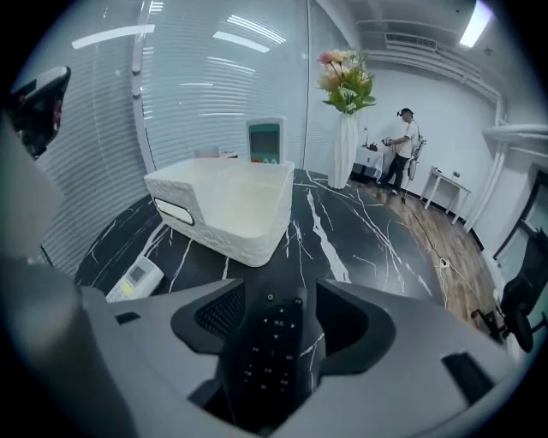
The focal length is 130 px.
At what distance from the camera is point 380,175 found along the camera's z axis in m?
2.18

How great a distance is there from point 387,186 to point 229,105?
3.32m

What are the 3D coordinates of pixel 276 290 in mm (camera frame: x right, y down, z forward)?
(-1, 81, 132)

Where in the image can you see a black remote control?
(267,351)

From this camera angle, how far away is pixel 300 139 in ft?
3.25

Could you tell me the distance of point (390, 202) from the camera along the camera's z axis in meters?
1.83

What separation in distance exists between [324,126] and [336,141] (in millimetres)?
1207

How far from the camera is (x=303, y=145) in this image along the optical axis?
1.06 metres

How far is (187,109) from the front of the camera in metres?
0.37

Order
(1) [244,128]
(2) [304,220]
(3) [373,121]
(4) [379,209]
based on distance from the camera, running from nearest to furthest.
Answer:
(2) [304,220], (4) [379,209], (1) [244,128], (3) [373,121]

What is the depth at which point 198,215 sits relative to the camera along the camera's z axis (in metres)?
0.14

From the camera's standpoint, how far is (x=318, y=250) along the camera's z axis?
180 millimetres

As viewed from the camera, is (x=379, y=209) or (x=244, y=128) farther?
(x=244, y=128)

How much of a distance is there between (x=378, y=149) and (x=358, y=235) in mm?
3237

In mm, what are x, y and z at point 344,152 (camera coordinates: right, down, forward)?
(179, -172, 299)

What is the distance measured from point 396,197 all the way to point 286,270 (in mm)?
3068

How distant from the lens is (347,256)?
169 mm

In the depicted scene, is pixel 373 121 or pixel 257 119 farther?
pixel 373 121
